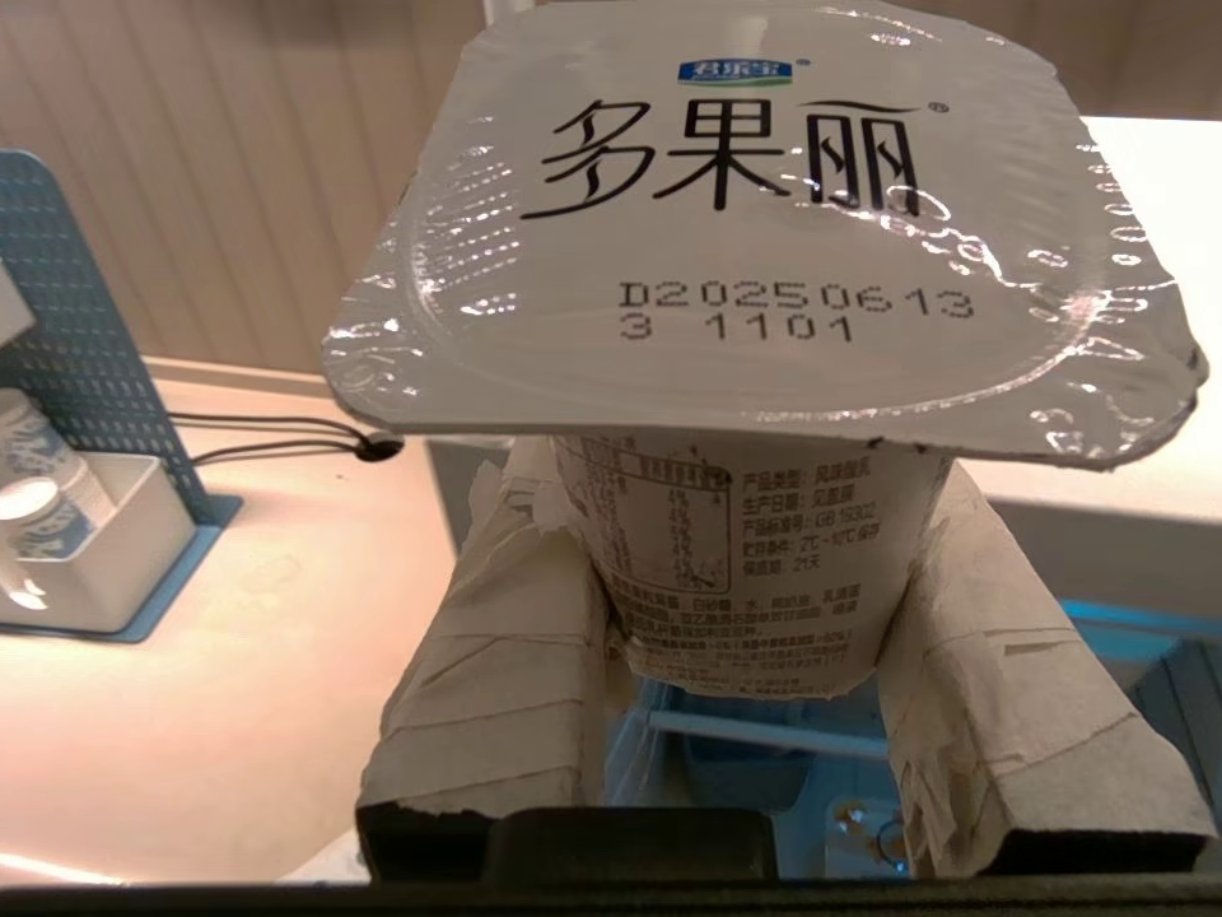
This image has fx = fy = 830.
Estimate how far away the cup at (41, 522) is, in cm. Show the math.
Physical size ≈ 8.1 cm
Opposite edges: (11, 482), (67, 555)
Size in the image = √((67 - 11)² + (555 - 482)²) = 92 px
Depth = focal length · physical size / size in the image = 830 · 8.1 / 92 = 73.1 cm
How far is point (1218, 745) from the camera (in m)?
0.401
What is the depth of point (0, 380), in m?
0.779
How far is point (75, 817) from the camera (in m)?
0.647
